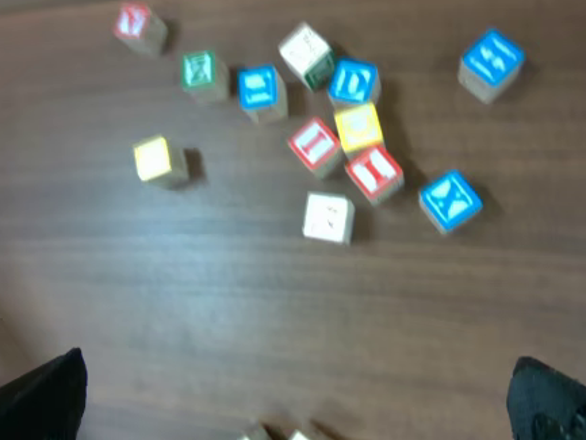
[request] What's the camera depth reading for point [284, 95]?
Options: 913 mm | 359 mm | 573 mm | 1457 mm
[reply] 359 mm
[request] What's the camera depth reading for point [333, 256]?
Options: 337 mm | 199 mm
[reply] 337 mm
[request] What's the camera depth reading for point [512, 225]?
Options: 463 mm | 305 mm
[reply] 305 mm
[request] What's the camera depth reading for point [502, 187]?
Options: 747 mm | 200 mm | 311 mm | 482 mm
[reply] 311 mm
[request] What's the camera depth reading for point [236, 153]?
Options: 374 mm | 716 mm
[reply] 374 mm
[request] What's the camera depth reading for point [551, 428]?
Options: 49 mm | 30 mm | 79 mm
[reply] 79 mm
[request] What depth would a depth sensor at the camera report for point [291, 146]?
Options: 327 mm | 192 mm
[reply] 327 mm
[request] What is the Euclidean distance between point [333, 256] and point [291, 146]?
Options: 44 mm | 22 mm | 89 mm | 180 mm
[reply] 89 mm
